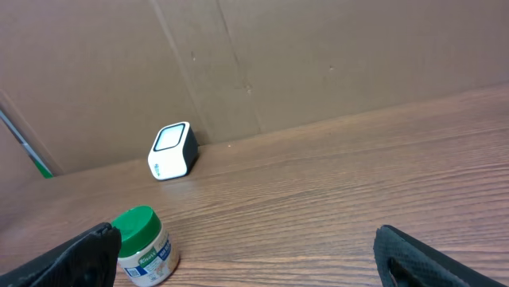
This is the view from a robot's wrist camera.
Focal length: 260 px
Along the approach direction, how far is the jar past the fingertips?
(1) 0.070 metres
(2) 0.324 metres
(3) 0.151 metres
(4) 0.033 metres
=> (3) 0.151 metres
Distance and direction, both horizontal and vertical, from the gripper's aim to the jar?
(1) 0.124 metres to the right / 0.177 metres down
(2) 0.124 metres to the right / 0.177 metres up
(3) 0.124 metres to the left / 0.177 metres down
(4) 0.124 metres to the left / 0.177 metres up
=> (3) 0.124 metres to the left / 0.177 metres down
